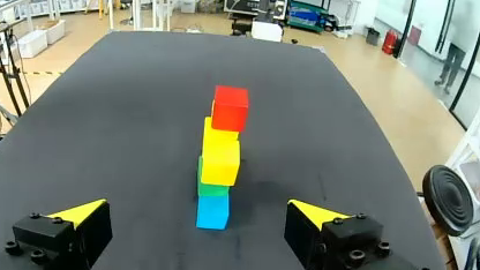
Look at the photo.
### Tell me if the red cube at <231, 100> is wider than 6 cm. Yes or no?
No.

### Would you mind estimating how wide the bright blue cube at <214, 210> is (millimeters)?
~30 mm.

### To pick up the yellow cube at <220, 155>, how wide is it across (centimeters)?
~3.1 cm.

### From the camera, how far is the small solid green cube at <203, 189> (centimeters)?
~22.9 cm.

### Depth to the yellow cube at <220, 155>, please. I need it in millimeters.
~203 mm.

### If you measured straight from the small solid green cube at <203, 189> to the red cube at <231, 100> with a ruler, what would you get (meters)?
~0.089 m.

